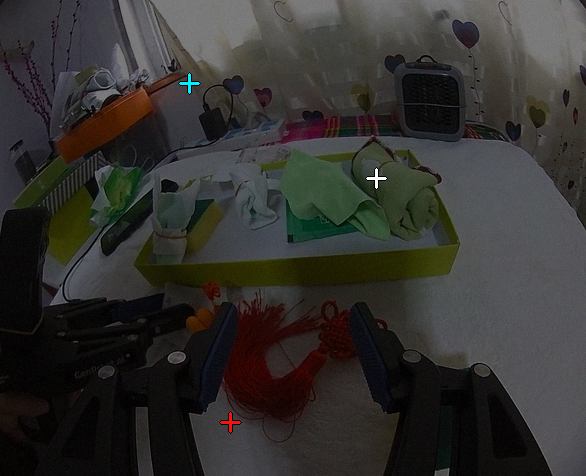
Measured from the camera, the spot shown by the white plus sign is 210 millimetres away.
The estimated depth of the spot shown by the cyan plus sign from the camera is 506 millimetres.
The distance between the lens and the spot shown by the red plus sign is 125 millimetres.
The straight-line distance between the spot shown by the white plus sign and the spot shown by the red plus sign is 221 millimetres.
